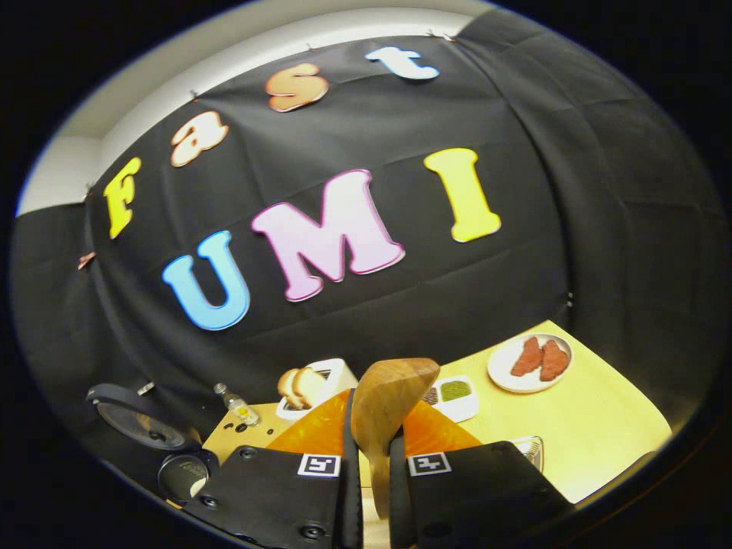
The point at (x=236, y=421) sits 0.632m from the camera.
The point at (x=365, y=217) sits 0.646m from the camera.
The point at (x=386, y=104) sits 0.600m from the camera.
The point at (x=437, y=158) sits 0.633m from the camera.
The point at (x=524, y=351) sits 0.472m from the camera.
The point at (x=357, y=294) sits 0.677m from the camera.
